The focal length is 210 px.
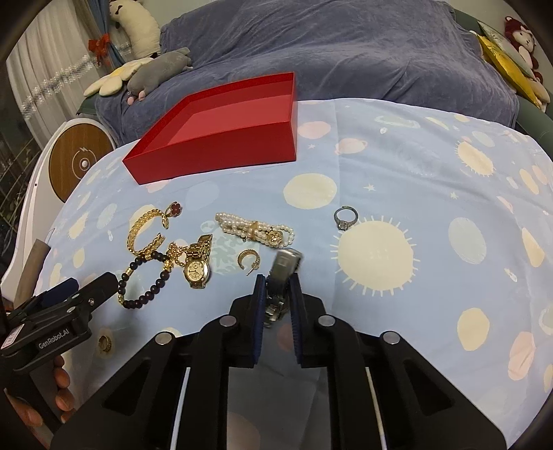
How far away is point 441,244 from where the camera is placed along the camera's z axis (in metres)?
0.136

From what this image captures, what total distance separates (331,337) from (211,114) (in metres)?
0.435

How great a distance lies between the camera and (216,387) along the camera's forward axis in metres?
0.045

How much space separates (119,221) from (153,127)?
0.171 meters

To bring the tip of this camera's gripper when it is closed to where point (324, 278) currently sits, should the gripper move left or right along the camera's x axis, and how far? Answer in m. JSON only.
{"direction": "right", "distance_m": 0.032}

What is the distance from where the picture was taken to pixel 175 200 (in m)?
0.229

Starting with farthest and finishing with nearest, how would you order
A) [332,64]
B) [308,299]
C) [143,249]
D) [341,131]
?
[332,64], [341,131], [143,249], [308,299]

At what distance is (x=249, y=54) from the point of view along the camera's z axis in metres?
0.842

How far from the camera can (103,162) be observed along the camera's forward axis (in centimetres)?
42.0

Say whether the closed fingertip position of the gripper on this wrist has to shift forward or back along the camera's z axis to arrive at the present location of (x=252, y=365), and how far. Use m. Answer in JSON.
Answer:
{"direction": "back", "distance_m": 0.064}

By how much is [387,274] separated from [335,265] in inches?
1.57

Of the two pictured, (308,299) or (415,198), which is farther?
(415,198)

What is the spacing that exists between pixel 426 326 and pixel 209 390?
13.6cm

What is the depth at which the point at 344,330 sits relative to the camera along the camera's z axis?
0.232 ft

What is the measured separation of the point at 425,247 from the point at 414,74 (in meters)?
0.800

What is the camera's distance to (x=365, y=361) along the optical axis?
0.064 m

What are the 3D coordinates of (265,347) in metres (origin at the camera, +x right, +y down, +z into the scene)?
(-0.007, 0.079, 0.122)

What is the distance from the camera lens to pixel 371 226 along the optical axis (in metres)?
0.162

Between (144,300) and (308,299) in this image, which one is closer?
(308,299)

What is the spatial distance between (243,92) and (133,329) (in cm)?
43.1

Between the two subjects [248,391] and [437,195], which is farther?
[437,195]

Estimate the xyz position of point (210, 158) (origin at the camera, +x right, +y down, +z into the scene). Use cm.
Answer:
(-7.7, -7.7, 23.1)

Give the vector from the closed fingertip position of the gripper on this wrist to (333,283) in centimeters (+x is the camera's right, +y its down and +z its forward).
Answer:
(3.8, 0.4, 1.2)

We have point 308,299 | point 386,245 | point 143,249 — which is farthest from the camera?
point 143,249

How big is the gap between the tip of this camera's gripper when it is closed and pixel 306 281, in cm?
2.6

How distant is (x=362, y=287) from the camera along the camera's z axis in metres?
0.134

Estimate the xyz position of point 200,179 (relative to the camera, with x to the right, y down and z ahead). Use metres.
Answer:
(-0.092, -0.054, 0.241)
